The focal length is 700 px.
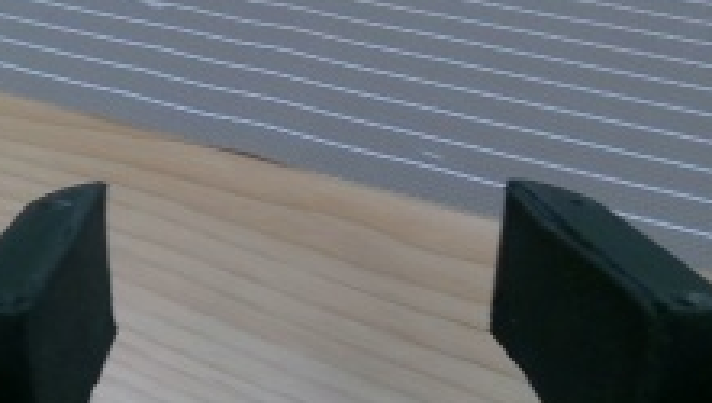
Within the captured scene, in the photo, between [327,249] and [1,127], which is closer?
[327,249]

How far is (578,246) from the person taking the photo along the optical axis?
3.30 inches

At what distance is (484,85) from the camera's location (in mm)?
238

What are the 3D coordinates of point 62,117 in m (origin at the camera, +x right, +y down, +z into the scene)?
(-0.097, -0.028, 0.219)

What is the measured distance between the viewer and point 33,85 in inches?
8.94

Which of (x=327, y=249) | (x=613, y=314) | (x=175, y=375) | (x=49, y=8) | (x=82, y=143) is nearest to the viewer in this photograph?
(x=613, y=314)

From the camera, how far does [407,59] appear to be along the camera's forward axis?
0.245 m

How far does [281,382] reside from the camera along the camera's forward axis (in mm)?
167

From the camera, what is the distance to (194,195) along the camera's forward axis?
201mm

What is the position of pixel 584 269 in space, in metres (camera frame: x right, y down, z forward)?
(0.025, 0.007, 0.082)

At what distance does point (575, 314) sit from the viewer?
84mm

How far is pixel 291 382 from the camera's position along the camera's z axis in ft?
0.549

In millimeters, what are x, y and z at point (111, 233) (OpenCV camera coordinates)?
(-69, 9, 191)

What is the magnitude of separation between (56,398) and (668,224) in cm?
17.7

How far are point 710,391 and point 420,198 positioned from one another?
0.134m

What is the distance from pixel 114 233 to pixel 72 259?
119 mm

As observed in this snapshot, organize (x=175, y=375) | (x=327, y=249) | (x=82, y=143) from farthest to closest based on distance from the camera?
(x=82, y=143) > (x=327, y=249) > (x=175, y=375)

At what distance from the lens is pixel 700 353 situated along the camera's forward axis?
0.238 feet

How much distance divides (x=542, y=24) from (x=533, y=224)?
18.7 centimetres

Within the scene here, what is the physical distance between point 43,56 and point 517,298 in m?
0.203

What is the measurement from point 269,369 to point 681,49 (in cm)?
18.2

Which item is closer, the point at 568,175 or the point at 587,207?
the point at 587,207

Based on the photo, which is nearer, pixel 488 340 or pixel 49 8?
pixel 488 340
